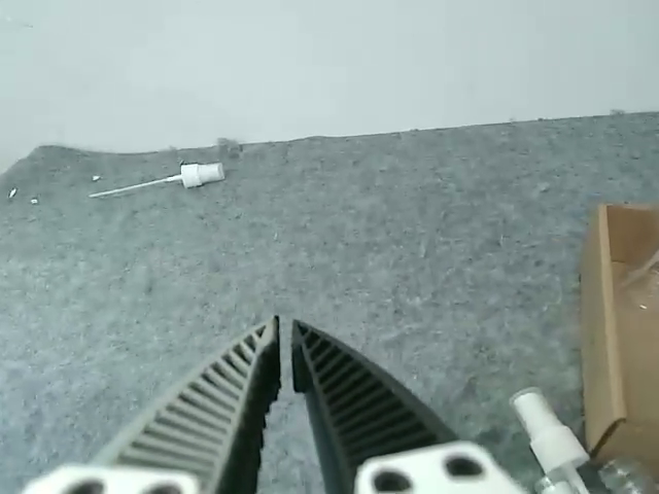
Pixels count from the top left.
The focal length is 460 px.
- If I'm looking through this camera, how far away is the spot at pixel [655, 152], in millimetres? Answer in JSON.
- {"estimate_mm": 376}
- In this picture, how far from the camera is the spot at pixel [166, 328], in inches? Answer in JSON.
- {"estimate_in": 13.4}
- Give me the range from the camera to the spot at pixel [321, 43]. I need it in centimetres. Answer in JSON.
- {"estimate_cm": 43.8}
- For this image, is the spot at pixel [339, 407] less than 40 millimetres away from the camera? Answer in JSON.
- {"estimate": false}
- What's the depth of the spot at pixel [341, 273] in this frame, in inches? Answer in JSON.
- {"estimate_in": 13.2}
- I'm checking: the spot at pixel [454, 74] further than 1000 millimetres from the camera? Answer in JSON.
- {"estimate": false}
